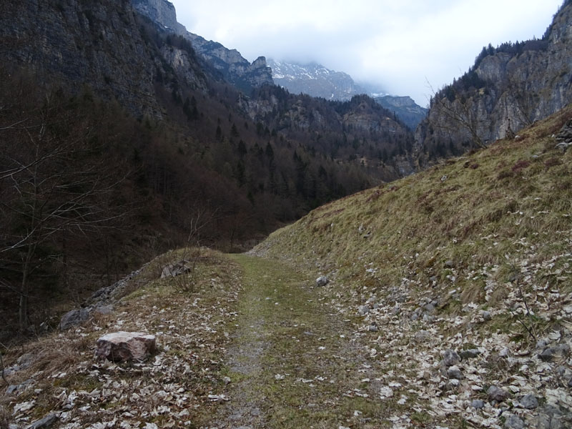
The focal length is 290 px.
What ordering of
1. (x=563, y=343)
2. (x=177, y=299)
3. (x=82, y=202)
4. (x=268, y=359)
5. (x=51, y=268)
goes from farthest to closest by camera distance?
(x=51, y=268) → (x=177, y=299) → (x=82, y=202) → (x=268, y=359) → (x=563, y=343)

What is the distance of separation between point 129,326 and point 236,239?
6279 centimetres

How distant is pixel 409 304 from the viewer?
10.6m

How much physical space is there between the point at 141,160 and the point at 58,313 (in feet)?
166

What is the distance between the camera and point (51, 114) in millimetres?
10305

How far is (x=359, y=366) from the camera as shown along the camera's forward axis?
755 cm

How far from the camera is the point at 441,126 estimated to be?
29.8 m

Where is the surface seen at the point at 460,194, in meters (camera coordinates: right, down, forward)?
(9.31, -1.09, 15.78)

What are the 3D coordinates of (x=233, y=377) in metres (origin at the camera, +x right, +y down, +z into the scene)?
(-1.26, 3.91, 7.09)

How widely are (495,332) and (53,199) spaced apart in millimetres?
18716

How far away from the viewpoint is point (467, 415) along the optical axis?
519 cm

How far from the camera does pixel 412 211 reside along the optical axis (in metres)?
17.8

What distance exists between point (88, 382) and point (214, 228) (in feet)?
200

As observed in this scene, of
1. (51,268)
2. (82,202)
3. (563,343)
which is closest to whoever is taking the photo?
(563,343)

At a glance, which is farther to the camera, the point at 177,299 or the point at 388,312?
the point at 177,299

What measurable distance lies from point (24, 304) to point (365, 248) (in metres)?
19.4

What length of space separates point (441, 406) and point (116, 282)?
104 ft

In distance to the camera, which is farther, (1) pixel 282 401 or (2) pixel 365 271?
(2) pixel 365 271

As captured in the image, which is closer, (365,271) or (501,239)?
(501,239)

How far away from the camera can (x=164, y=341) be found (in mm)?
8414

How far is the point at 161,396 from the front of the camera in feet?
19.7

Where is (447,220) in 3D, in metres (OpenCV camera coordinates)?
(7.67, 0.29, 13.98)

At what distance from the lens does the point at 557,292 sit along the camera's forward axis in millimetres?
7176
